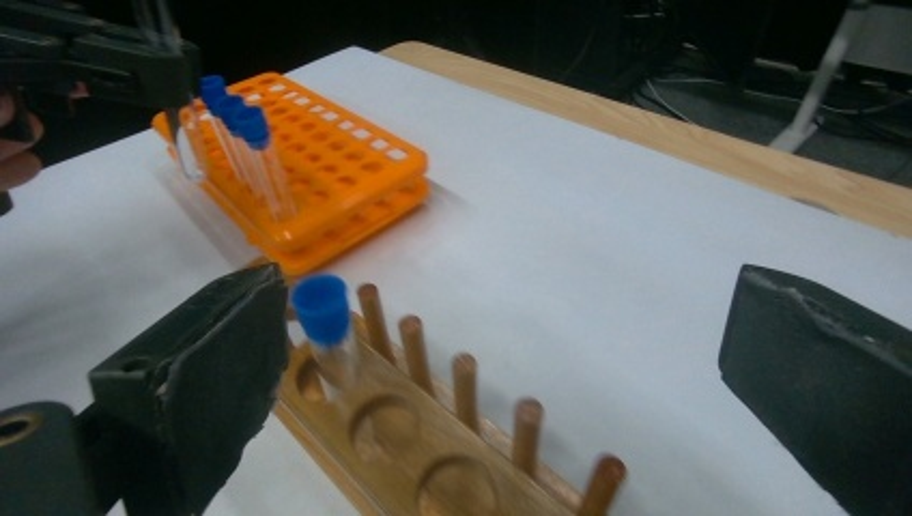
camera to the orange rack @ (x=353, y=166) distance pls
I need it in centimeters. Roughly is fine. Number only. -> 33
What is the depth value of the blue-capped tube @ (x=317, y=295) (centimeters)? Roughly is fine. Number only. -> 14
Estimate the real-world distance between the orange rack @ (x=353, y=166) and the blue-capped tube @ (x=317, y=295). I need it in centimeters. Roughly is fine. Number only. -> 21
